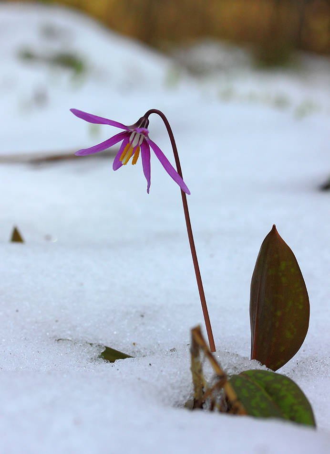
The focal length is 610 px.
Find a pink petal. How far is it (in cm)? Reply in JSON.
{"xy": [168, 166], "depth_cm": 25.2}
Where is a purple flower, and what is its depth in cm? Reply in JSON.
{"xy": [131, 146], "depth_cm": 27.1}
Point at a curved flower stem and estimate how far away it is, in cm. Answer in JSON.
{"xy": [189, 229], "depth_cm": 26.9}
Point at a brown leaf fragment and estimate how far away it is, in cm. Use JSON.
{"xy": [277, 303], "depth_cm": 26.3}
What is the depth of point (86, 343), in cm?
30.9
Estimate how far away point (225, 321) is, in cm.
33.2
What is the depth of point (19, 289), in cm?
33.9
